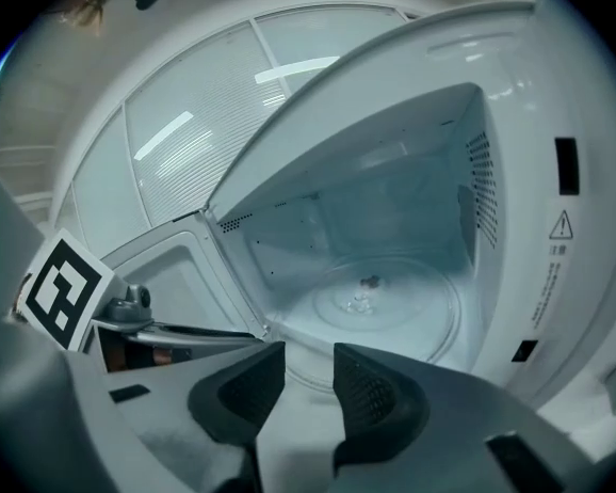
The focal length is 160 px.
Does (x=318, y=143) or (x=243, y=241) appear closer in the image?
(x=318, y=143)

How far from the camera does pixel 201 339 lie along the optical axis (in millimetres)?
92

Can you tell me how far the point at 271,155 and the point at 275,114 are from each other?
0.027 meters

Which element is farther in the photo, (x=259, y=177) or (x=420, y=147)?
(x=420, y=147)

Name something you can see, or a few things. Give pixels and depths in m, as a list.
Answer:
- round plate (382,308): 0.184 m

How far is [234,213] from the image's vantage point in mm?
225

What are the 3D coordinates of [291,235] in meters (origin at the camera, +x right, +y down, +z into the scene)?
(-0.035, -0.024, 0.344)

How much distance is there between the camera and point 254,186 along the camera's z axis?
5.16 inches

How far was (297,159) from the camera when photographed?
0.098 m

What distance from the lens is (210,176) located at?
0.753 metres

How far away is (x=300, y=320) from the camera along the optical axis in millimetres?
222

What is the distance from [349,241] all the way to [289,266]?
16.7cm

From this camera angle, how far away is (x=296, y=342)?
237mm

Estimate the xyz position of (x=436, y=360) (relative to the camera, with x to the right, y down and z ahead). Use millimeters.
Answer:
(108, 93, 93)

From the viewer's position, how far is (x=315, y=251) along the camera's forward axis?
1.277 feet

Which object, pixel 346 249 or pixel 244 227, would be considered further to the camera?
pixel 346 249

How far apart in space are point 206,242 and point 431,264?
34.9 centimetres

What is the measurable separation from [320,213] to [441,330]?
1.110 ft
